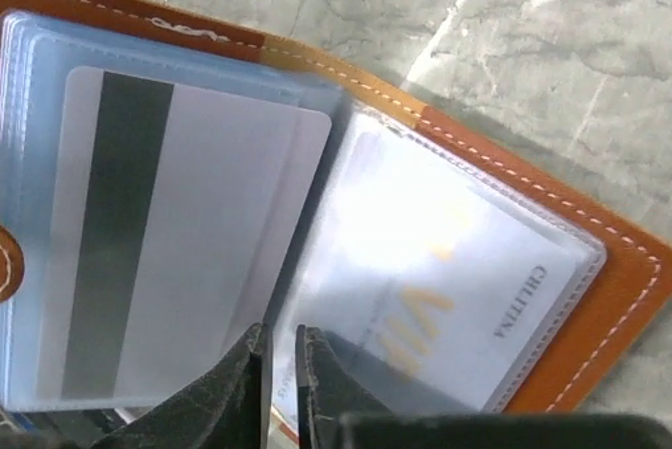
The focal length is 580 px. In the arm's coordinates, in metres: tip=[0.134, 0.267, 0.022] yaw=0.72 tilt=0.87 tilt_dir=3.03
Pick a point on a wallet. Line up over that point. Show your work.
Wallet: pixel (189, 184)
Spot straight below the gripper: (316, 325)
Error right in the picture ~ -0.004 m
Error up in the picture ~ 0.042 m
Picture right, in the arm's axes = (cos(yaw), sin(yaw)) = (cos(0.72), sin(0.72)) = (0.752, 0.659)
Picture up, in the arm's axes = (-sin(yaw), cos(yaw)) = (-0.659, 0.752)
Move = error right * picture right + error up * picture up = -0.004 * (0.752, 0.659) + 0.042 * (-0.659, 0.752) = (-0.031, 0.029) m
Target = tip + move = (0.134, 0.267) + (-0.031, 0.029) = (0.103, 0.296) m
Length of the move = sqrt((-0.031)**2 + 0.029**2) = 0.042 m
Lined up before moving (within 0.02 m)? 0.042 >= 0.02, so no
